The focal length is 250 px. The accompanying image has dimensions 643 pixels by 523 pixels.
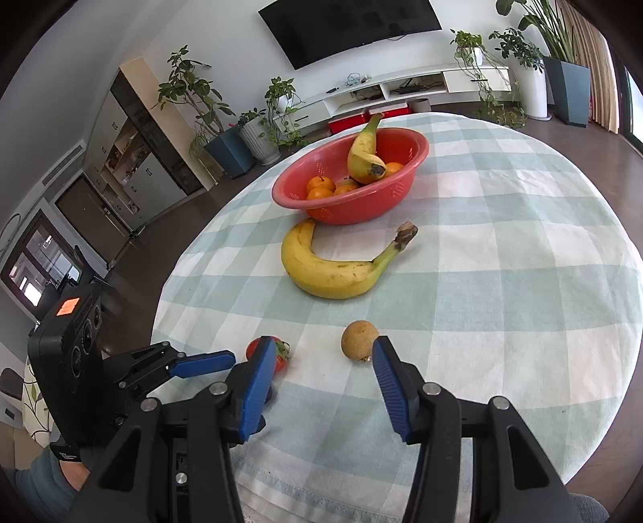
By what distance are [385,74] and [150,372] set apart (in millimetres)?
2374

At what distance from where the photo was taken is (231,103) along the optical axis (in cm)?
200.2

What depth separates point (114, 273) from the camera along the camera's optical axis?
3.360m

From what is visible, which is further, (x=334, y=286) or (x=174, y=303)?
(x=174, y=303)

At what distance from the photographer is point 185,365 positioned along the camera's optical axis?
0.583ft

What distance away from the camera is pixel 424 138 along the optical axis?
0.747 ft

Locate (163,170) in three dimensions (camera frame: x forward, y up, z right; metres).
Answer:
(2.755, 1.569, -2.283)

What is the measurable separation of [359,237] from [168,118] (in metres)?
3.352

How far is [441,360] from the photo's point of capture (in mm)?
143

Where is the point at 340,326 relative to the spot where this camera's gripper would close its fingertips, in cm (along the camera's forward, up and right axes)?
(6.7, -0.1, 1.4)

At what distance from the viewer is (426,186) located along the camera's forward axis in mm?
261

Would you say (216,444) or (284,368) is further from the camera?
(284,368)

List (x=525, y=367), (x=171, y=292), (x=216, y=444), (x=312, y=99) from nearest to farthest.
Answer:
(x=216, y=444), (x=525, y=367), (x=171, y=292), (x=312, y=99)

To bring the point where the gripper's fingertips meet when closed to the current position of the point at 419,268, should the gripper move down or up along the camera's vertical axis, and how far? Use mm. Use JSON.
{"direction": "up", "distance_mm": 46}

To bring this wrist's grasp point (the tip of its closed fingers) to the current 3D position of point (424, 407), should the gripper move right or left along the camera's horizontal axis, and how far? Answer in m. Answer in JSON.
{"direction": "right", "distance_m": 0.033}

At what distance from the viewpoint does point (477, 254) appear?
0.177 meters

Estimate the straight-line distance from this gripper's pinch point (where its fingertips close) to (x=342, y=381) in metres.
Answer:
0.053

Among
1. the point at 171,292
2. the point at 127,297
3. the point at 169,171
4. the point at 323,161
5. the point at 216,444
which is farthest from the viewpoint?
the point at 169,171

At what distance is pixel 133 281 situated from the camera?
7.747 feet

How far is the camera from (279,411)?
0.549ft

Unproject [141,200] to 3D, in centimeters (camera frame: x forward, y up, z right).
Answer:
(342.4, 144.3, -329.6)

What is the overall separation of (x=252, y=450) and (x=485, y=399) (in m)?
0.165

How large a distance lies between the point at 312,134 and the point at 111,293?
11.886 feet

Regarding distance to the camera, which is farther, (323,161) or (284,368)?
(323,161)

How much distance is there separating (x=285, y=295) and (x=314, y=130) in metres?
2.323

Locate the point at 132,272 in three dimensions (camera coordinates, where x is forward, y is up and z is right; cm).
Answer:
(261.1, 10.0, -257.1)

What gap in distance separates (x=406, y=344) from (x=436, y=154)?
287 mm
